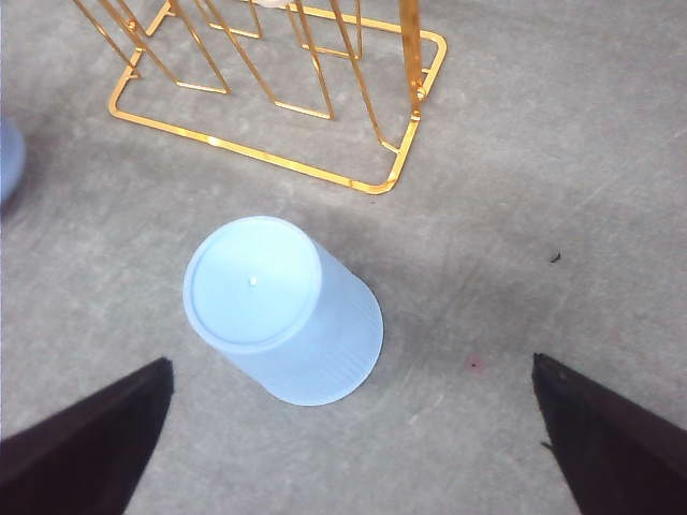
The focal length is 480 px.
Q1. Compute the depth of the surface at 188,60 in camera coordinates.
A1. about 37.3 centimetres

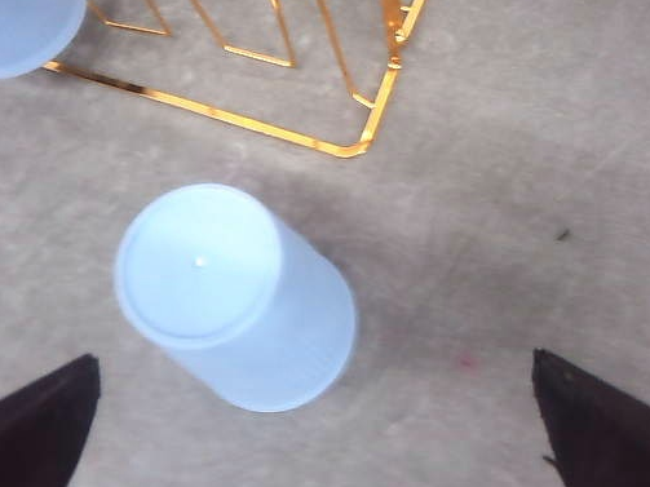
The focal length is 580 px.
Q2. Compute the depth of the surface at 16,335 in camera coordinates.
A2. about 30.7 centimetres

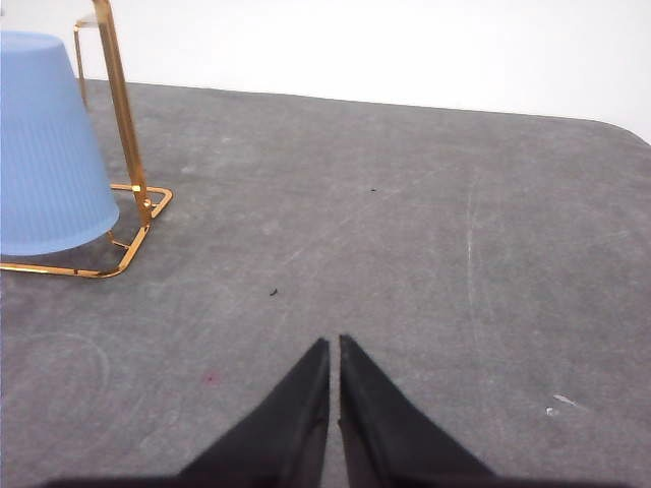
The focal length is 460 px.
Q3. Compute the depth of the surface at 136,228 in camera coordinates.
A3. about 36.5 centimetres

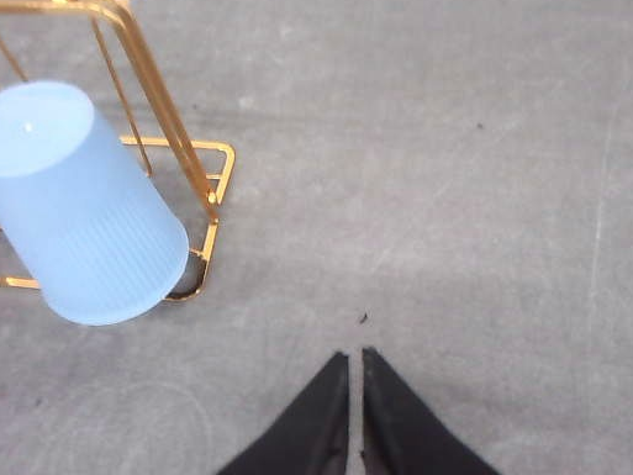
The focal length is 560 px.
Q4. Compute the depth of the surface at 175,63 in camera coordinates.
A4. about 48.2 centimetres

